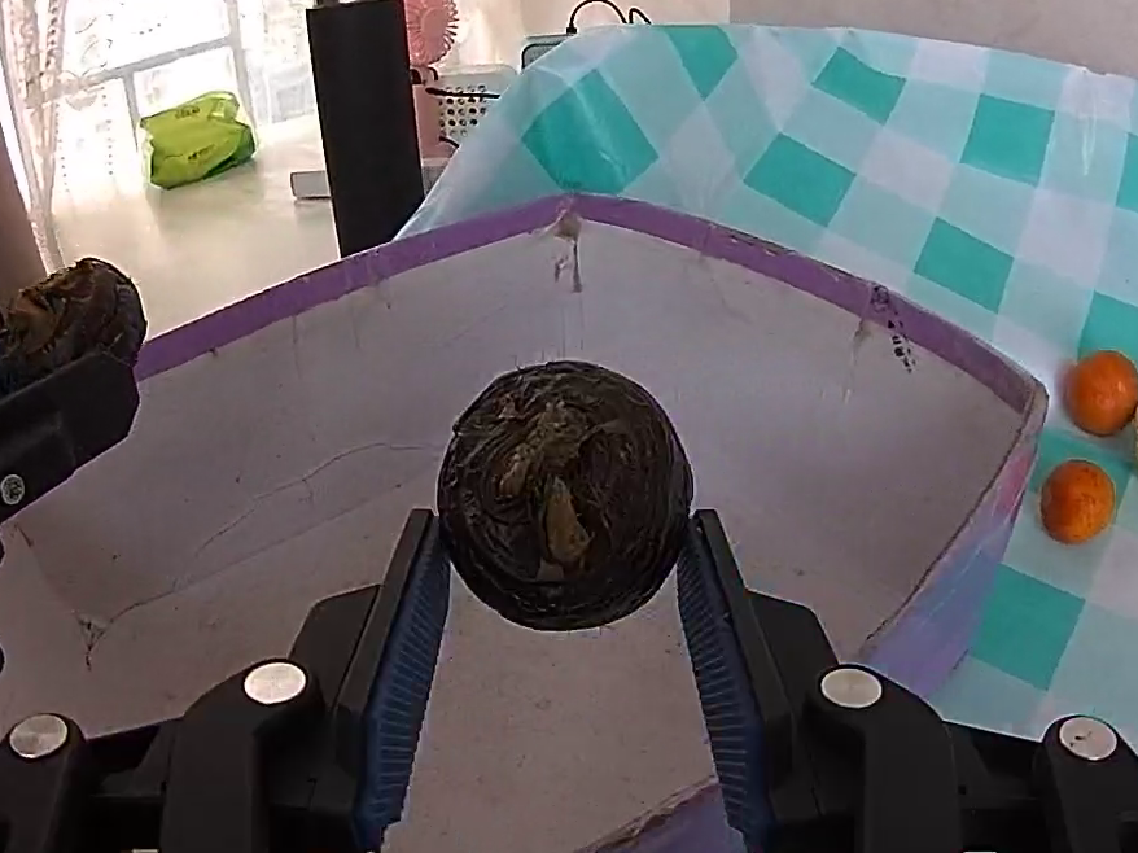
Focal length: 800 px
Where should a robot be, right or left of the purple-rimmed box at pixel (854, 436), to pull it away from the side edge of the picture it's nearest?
left
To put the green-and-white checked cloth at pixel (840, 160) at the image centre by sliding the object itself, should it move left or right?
left
